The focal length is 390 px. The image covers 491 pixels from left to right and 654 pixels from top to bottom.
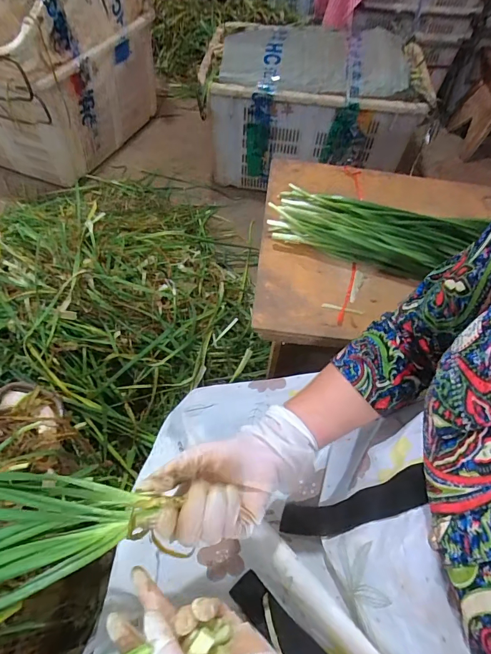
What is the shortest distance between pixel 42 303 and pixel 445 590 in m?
0.81

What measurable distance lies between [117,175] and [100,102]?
214 mm

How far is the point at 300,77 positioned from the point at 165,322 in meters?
0.74

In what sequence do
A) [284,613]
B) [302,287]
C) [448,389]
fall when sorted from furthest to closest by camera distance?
[302,287] → [284,613] → [448,389]

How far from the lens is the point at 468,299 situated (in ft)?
0.95

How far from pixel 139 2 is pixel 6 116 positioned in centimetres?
50.8

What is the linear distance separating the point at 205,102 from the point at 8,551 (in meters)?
1.08

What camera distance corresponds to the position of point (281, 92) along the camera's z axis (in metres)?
1.04

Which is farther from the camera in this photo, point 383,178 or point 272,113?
point 272,113

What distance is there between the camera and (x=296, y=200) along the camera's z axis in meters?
0.63

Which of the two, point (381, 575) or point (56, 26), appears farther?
point (56, 26)

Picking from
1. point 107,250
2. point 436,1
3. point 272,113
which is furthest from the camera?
point 436,1

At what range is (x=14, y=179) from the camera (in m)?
1.33

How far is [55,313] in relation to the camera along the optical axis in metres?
0.80

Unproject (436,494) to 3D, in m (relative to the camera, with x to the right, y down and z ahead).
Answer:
(0.121, 0.107, 0.251)

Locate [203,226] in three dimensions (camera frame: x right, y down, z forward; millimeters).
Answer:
(-130, -315, 1238)

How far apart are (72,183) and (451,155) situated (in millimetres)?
1435

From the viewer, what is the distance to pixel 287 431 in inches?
14.48

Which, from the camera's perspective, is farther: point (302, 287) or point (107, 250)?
point (107, 250)

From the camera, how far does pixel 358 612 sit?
13.31 inches

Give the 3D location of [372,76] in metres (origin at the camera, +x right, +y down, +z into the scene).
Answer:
(0.349, -0.689, 1.083)

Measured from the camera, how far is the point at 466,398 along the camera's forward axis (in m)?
0.23

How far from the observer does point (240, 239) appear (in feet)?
4.01
